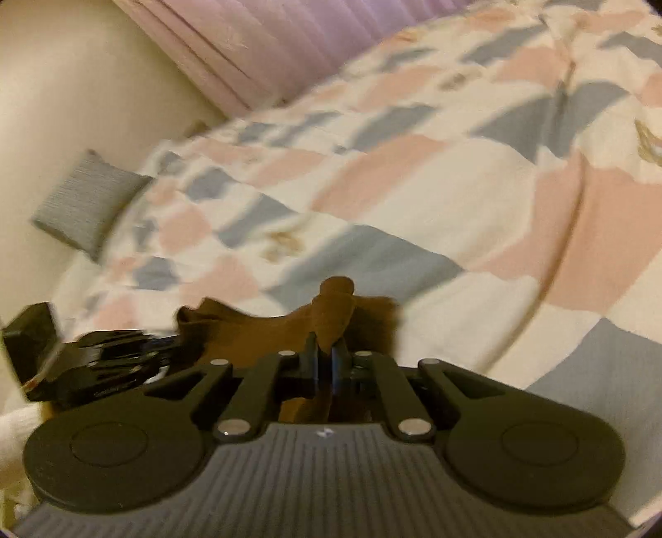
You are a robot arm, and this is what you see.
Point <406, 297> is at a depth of 213mm.
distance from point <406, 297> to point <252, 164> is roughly 568mm
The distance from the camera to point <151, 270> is 581mm.
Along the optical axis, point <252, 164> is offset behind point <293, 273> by 332mm.
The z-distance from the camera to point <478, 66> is 357mm.
